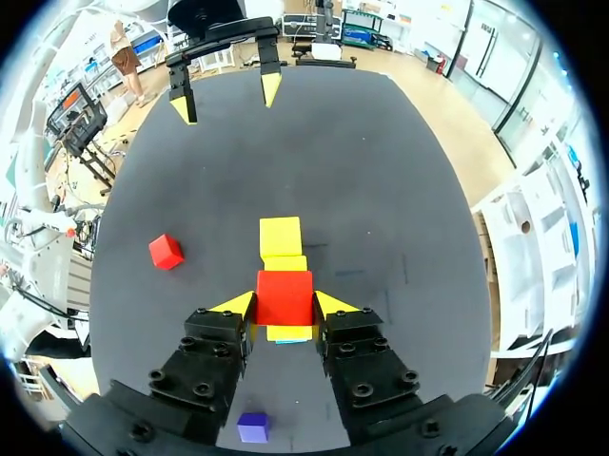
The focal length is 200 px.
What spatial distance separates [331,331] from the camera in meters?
0.07

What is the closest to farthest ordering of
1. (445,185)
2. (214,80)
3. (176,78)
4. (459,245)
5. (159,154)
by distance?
(176,78) < (459,245) < (445,185) < (159,154) < (214,80)

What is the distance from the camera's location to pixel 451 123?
5.024 feet

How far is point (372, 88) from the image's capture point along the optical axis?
1.284ft

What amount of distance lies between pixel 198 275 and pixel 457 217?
0.39 meters

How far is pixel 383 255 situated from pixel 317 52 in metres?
2.36

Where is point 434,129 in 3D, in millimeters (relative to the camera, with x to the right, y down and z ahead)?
(1393, -906, 1455)

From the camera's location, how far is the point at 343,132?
31.4 centimetres

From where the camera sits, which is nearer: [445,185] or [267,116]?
[445,185]

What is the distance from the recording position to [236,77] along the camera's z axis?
416 millimetres

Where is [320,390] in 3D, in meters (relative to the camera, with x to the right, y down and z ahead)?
(0.031, 0.190, 0.164)

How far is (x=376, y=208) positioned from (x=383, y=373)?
0.760 feet

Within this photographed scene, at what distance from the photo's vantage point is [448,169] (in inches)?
11.23

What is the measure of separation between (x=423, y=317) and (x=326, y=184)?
0.22 metres

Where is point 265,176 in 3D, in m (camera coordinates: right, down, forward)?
(-0.037, -0.064, 0.277)

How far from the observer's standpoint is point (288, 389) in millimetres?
166

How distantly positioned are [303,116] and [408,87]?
8.254 ft

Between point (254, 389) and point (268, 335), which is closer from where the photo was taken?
point (268, 335)

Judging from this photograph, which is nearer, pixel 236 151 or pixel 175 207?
pixel 175 207

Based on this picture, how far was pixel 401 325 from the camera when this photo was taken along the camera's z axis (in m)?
0.19

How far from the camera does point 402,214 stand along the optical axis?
249 mm

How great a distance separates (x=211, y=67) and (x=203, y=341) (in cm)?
313.6

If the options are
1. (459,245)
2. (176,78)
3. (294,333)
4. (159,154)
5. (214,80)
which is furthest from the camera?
(214,80)
